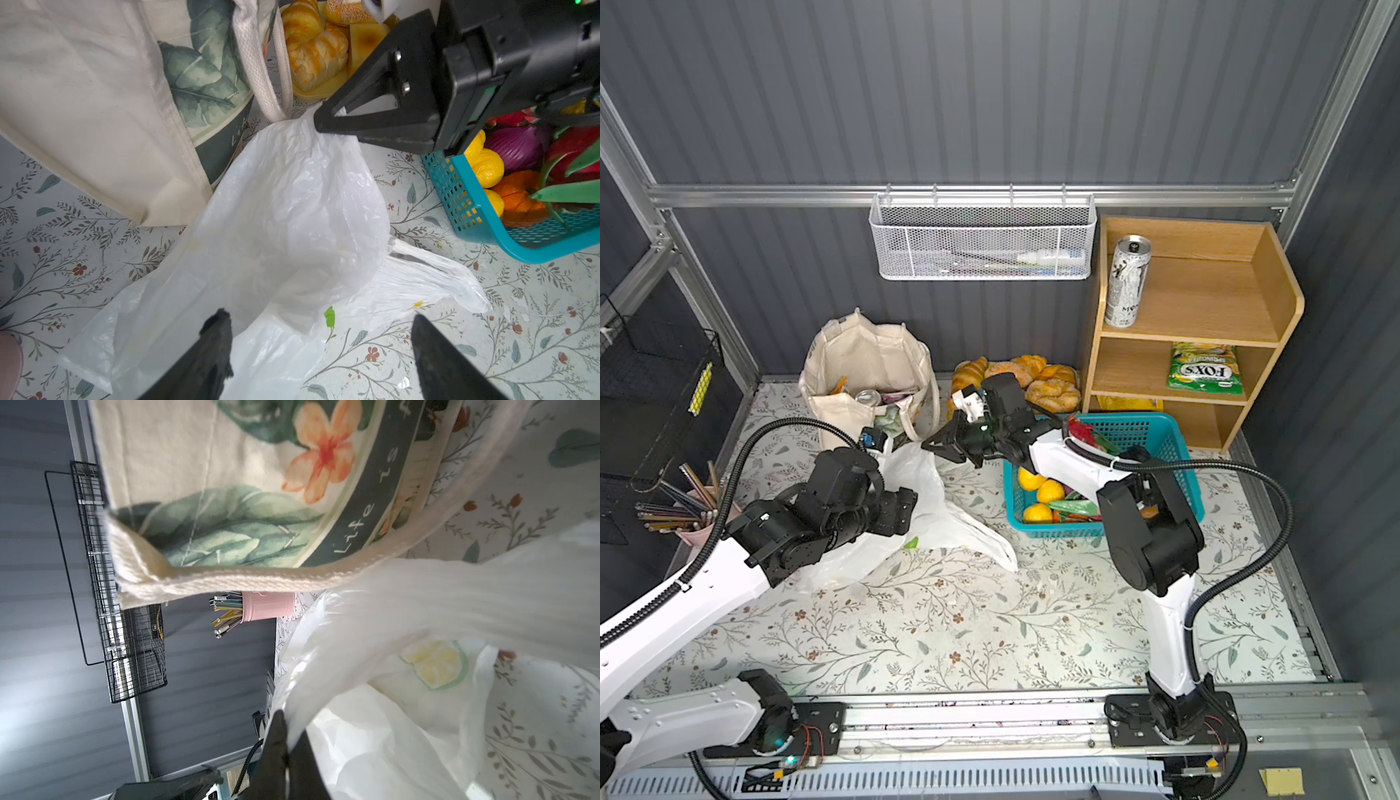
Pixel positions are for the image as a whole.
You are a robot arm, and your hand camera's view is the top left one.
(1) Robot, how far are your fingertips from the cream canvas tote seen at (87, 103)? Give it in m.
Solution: That's about 0.214 m.
